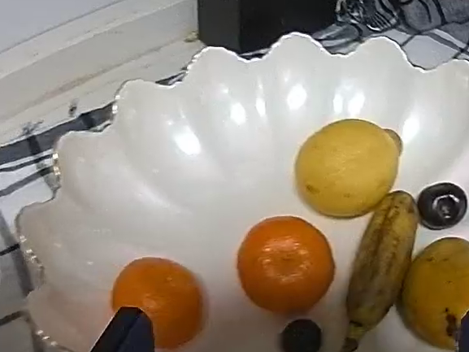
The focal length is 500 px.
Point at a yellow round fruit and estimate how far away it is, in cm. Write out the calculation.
Location: (345, 166)
Endpoints: (295, 159), (396, 176)
Size in pixels = √((396 − 295)² + (176 − 159)²) = 102 px
Physical size ≈ 5.7 cm
Distance = focal length × physical size / size in pixels = 500 × 5.7 / 102 = 27.9 cm
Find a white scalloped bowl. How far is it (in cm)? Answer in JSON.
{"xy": [192, 162], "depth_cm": 33.2}
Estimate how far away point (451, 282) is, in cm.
20.3
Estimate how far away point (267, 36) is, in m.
0.472
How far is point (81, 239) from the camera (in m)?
0.255
